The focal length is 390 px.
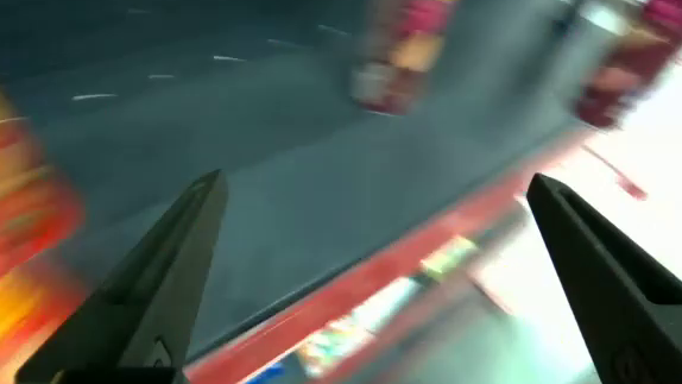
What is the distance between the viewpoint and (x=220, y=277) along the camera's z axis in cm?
30.6

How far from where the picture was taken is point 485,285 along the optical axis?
132.9cm

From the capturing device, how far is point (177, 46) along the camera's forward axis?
41.3cm

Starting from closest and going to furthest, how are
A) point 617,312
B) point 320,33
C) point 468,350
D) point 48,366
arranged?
point 48,366
point 617,312
point 320,33
point 468,350

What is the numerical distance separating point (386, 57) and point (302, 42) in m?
0.152

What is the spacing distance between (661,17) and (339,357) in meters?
0.611

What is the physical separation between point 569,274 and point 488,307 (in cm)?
134.2

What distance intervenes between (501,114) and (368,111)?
0.526ft

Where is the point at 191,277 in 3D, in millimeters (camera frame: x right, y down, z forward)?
(-37, 22, 99)

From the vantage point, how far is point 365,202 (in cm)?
36.5

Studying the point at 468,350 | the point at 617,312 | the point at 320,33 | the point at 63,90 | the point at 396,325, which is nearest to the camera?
the point at 617,312

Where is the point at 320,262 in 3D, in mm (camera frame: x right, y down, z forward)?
(-17, 58, 323)

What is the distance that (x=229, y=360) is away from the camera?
0.899ft

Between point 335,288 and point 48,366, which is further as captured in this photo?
point 335,288

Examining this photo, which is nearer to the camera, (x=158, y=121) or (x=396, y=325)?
(x=158, y=121)

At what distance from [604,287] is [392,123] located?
0.361 metres

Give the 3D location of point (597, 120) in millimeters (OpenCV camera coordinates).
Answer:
(277, -77, 418)

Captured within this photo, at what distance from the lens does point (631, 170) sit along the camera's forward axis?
2.511 ft

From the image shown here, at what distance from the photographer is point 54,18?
340 mm

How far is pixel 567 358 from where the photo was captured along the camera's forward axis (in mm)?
1266

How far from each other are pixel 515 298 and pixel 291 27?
1.233m

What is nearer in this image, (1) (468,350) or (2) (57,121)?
(2) (57,121)

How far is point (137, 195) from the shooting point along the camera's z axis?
342 millimetres
